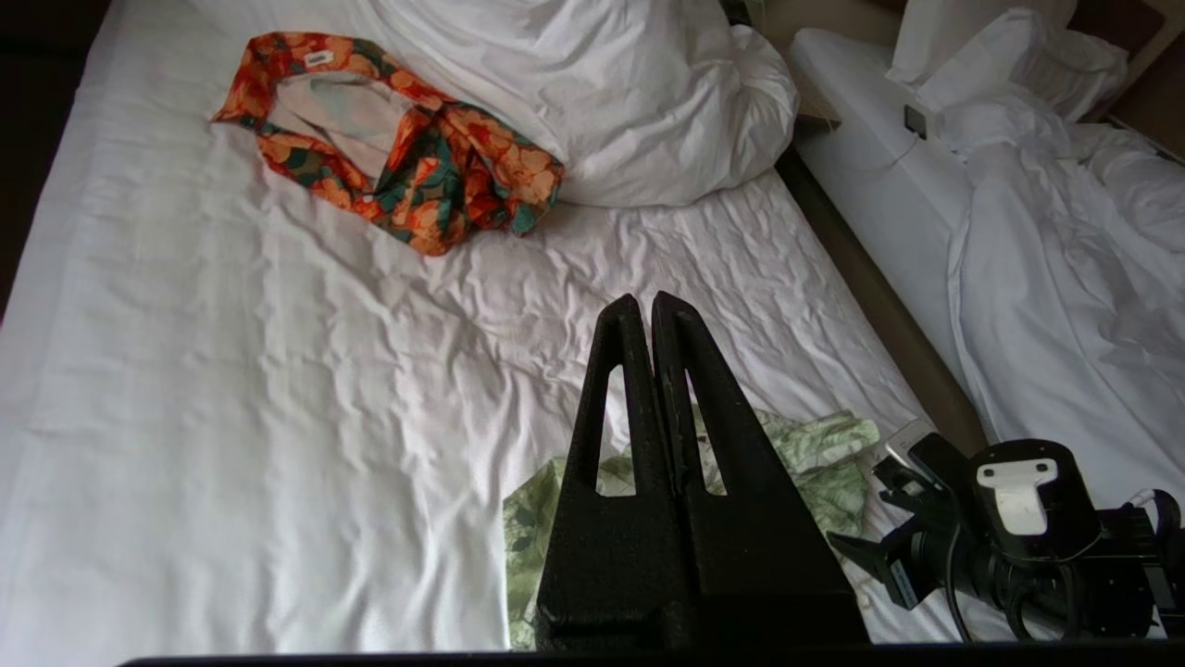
From this photo, how wide is the orange floral garment @ (470, 179) (mm)? Format: JSON
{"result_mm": 198}
What does the orange floral garment @ (470, 179) measure lengthwise (mm)? Format: JSON
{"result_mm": 447}
In this picture, how far from the camera is the white tag @ (322, 56) (mm)? Format: JSON
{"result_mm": 796}
